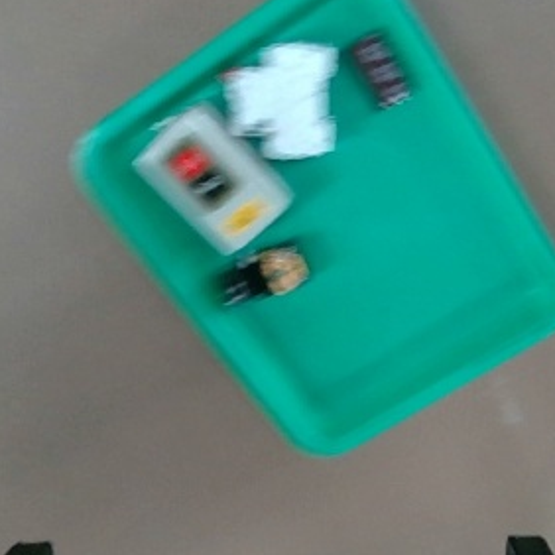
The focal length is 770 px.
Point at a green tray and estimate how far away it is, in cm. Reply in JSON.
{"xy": [437, 280], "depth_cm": 61.8}
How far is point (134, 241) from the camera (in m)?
0.574
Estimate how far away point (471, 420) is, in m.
0.668
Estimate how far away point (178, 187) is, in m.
0.543
